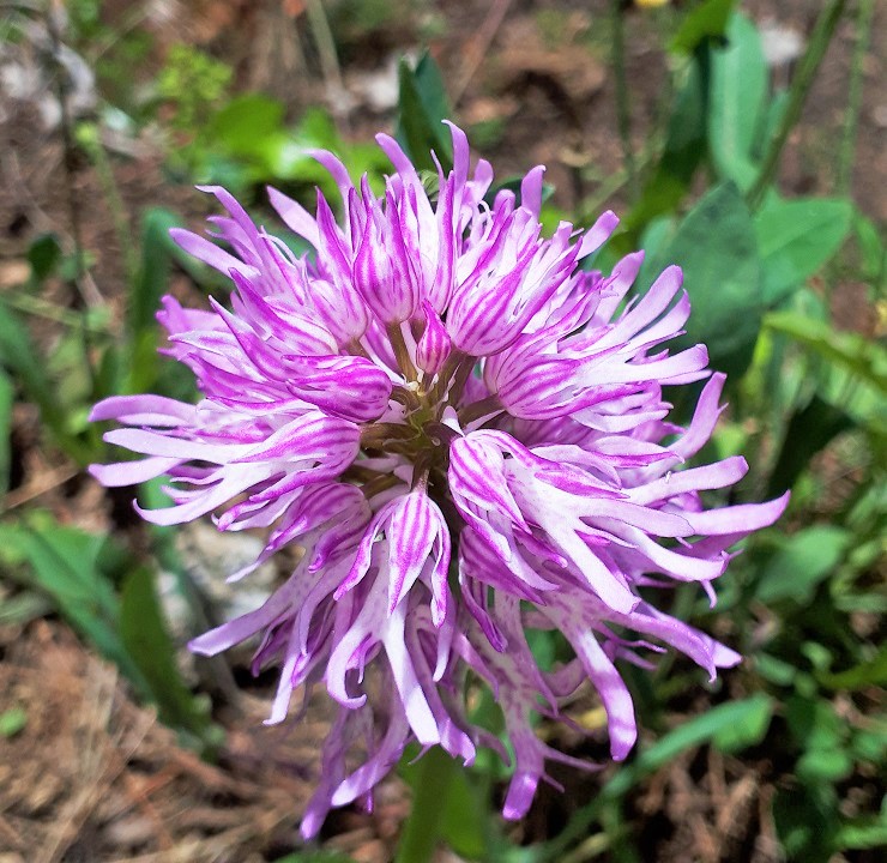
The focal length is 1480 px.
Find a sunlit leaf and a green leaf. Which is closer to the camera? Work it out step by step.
Sunlit leaf: pixel (737, 102), depth: about 24.9 cm
Green leaf: pixel (720, 277), depth: about 17.8 cm
Depths: 17.8 < 24.9
Closer: green leaf
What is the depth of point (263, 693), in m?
0.260
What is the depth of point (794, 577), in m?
0.224
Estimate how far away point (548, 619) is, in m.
0.158
